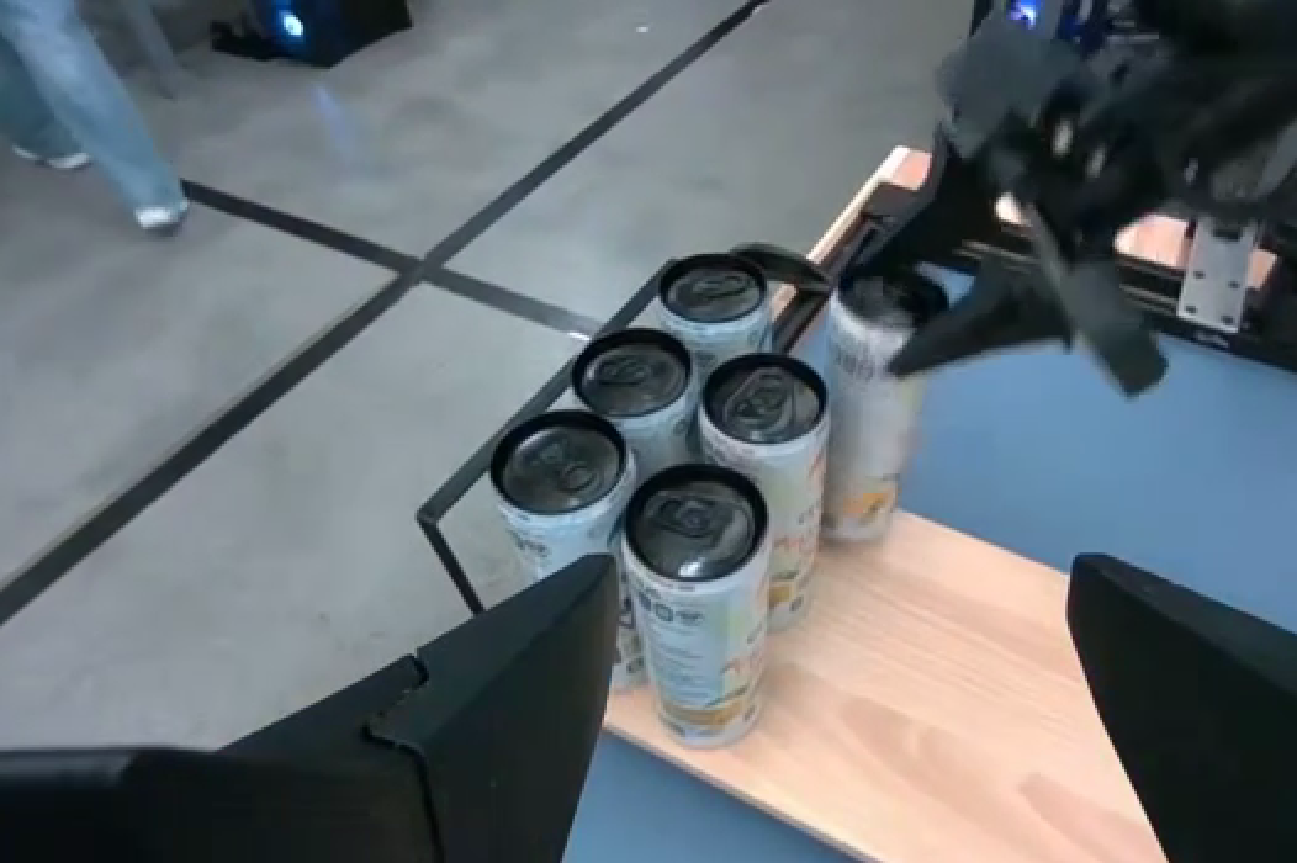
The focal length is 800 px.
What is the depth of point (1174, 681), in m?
0.083
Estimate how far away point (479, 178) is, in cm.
250.0
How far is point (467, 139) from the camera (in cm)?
266.3
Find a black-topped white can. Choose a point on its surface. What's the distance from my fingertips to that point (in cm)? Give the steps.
Where the fingertips would meet: pixel (844, 591), depth ≈ 11.0 cm
Black-topped white can: pixel (634, 380), depth ≈ 36.3 cm
Forward = object depth - fingertip depth = 36.3 - 11.0 = 25.3 cm
Right of the fingertips ≈ -7.1 cm
Down from the fingertips ≈ -5.1 cm
Distance = √(forward² + right² + down²) = √(25.3² + (-7.1)² + (-5.1)²) = 26.8 cm
